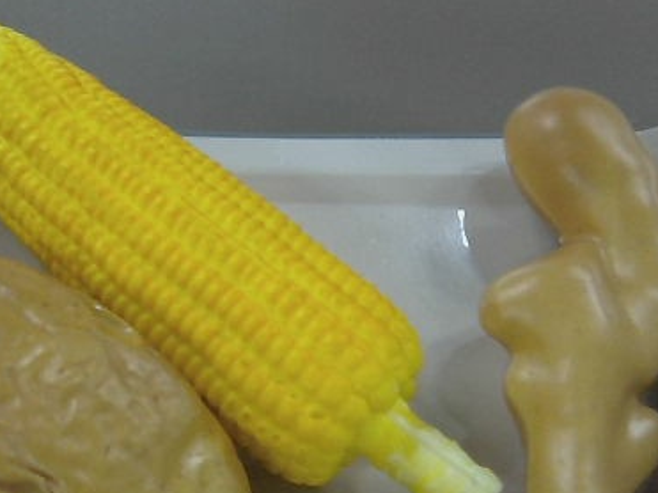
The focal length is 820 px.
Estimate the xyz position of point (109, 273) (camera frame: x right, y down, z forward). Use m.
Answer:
(-0.055, 0.007, 0.203)

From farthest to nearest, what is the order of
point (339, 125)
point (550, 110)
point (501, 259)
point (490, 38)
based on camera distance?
point (490, 38) → point (339, 125) → point (501, 259) → point (550, 110)

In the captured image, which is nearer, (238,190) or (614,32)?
(238,190)

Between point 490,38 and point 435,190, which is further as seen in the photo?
point 490,38

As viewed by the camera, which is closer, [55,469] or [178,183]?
[55,469]

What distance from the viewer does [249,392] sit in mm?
189

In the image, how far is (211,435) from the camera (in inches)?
6.68

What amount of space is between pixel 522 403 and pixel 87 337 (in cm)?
11.1

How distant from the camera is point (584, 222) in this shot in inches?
9.61

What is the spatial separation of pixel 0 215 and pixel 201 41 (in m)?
0.195

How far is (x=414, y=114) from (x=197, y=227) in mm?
184

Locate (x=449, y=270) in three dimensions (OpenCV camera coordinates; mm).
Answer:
(39, 8, 270)

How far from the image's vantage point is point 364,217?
278 mm

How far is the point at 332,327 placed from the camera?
7.67 inches

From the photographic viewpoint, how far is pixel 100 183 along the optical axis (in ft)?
0.683

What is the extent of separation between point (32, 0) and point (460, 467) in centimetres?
32.7

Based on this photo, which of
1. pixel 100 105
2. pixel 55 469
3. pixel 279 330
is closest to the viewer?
pixel 55 469

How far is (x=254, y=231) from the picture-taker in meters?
0.205

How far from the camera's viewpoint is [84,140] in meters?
0.213

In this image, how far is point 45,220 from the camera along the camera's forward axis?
0.210 m

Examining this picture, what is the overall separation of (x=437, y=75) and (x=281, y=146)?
12.8 cm

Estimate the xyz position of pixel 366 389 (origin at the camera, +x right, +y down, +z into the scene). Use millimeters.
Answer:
(9, 33, 192)
